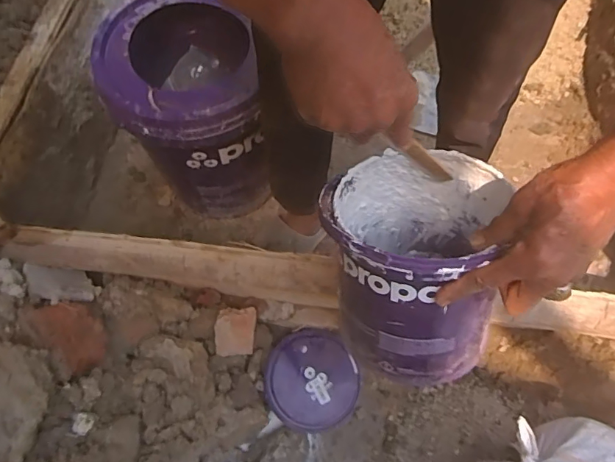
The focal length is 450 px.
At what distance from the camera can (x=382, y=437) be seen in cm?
79.1

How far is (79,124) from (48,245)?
0.368m

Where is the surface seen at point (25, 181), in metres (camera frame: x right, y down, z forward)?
(-0.493, -0.087, 0.790)

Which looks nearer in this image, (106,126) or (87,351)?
(87,351)

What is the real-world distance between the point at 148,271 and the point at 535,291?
0.511 meters

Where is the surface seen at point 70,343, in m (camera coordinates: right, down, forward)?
(-0.342, 0.163, 0.654)

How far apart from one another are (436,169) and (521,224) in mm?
154

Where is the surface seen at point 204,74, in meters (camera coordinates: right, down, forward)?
(-0.180, -0.272, 0.787)

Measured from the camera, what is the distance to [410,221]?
0.570 meters

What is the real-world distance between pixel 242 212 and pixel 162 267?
0.350m

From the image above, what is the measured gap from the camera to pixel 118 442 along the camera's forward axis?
67.9 cm

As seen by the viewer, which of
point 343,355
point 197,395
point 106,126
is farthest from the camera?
point 106,126

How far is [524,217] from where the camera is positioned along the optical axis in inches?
13.48

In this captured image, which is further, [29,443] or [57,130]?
[57,130]

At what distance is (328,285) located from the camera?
64.9 cm

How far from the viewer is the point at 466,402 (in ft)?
2.514

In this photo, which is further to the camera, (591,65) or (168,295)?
(591,65)

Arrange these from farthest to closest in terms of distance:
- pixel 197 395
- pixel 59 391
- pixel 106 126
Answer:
pixel 106 126 > pixel 197 395 > pixel 59 391

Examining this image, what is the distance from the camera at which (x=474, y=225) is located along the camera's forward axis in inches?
20.74

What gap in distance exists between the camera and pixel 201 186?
2.805ft

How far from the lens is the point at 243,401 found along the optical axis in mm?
773

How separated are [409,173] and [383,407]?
480 millimetres

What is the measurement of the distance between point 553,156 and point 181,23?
0.853 meters
